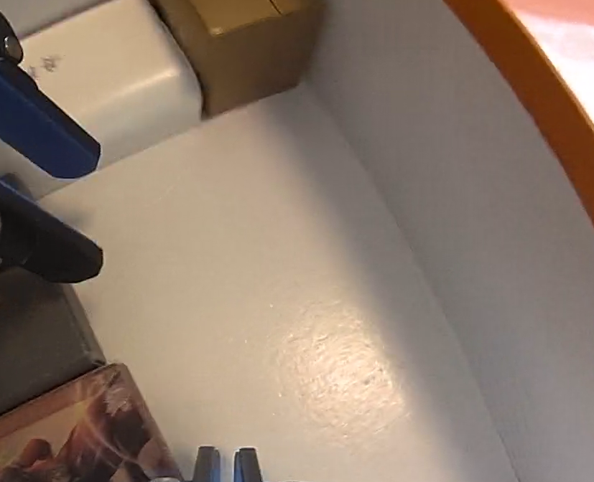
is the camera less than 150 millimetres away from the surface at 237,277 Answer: No
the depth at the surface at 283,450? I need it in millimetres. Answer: 171 millimetres
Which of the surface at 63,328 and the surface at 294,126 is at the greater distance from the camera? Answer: The surface at 294,126
